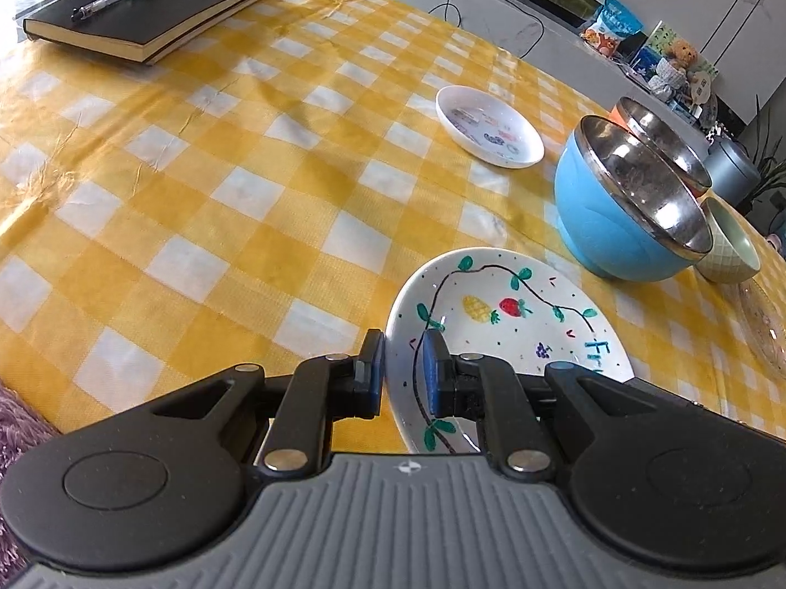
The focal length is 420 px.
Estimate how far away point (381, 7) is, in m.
0.454
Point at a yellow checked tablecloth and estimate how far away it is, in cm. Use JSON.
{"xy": [184, 181], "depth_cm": 18.4}
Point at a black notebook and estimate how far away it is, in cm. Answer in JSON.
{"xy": [146, 10], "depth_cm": 23.3}
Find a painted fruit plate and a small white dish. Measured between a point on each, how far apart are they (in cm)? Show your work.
Painted fruit plate: pixel (510, 331), depth ≈ 19.6 cm
Small white dish: pixel (488, 133), depth ≈ 32.5 cm
Offset across the image ≈ 13.3 cm
Depth offset = 32.5 - 19.6 = 12.9 cm
Distance = √(offset across the image² + depth offset²) = √(13.3² + 12.9²) = 18.5 cm
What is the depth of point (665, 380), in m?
0.228
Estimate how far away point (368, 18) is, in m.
0.413
